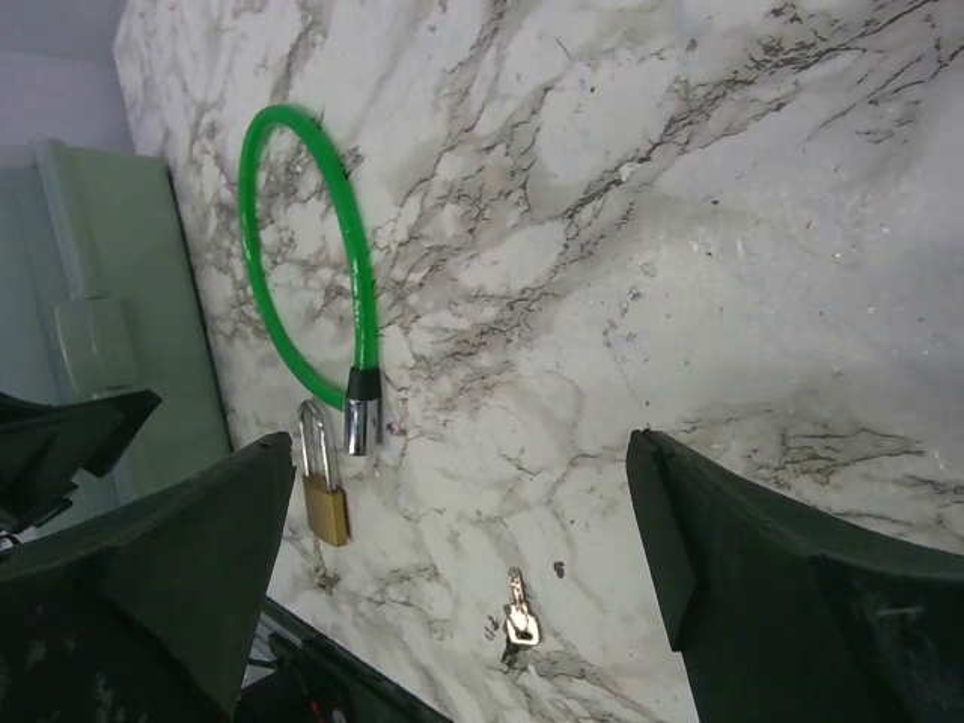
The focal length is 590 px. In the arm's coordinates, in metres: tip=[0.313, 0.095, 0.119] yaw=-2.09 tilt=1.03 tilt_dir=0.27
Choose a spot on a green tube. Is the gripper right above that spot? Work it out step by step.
Green tube: at (276, 116)
Where the gripper would land: (692, 374)
Offset right in the image ≈ -0.316 m
Offset up in the image ≈ 0.133 m
Image right, in the arm's axes = (cos(yaw), sin(yaw)) = (cos(-2.09), sin(-2.09)) = (-0.496, -0.868)
Image up, in the arm's axes = (-sin(yaw), cos(yaw)) = (0.868, -0.496)
Move = offset right * image right + offset up * image up = -0.316 * (-0.496, -0.868) + 0.133 * (0.868, -0.496) = (0.272, 0.208) m
New position = tip + move = (0.313, 0.095) + (0.272, 0.208) = (0.585, 0.303) m
Length of the move = sqrt(0.272^2 + 0.208^2) = 0.342 m
Lined up (within 0.02 m)? 0.342 >= 0.02, so no
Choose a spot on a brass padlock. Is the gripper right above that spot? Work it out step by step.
Brass padlock: at (326, 505)
Where the gripper would land: (692, 374)
Offset right in the image ≈ -0.300 m
Offset up in the image ≈ -0.155 m
Image right, in the arm's axes = (cos(yaw), sin(yaw)) = (cos(-2.09), sin(-2.09)) = (-0.496, -0.868)
Image up, in the arm's axes = (-sin(yaw), cos(yaw)) = (0.868, -0.496)
Move = offset right * image right + offset up * image up = -0.300 * (-0.496, -0.868) + (-0.155) * (0.868, -0.496) = (0.014, 0.337) m
New position = tip + move = (0.313, 0.095) + (0.014, 0.337) = (0.327, 0.432) m
Length of the move = sqrt(0.014^2 + 0.337^2) = 0.337 m
Lined up (within 0.02 m)? 0.337 >= 0.02, so no
